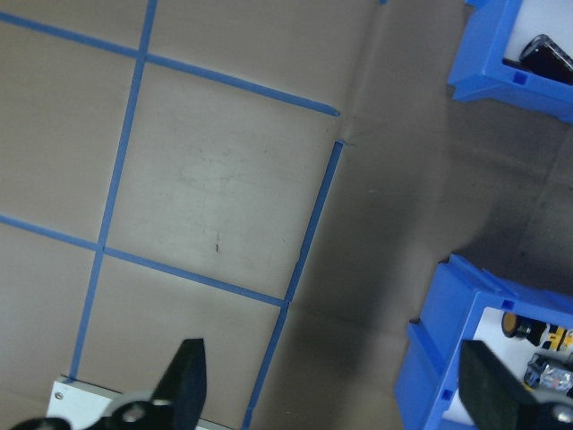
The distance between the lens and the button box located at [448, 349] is 39.2 cm.
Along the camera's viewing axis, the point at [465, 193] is 47.2 cm out.
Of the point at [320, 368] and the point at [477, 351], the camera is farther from the point at [320, 368].
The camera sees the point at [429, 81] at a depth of 45.1 cm.
